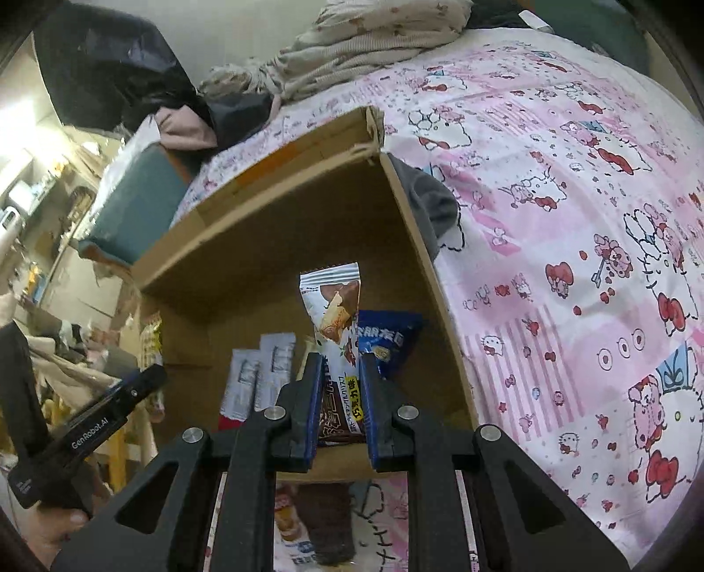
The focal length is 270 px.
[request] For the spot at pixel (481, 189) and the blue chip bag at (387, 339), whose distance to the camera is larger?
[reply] Probably the spot at pixel (481, 189).
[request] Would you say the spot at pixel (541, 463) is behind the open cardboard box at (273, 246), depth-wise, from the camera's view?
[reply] no
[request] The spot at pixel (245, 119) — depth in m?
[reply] 0.702 meters or so.
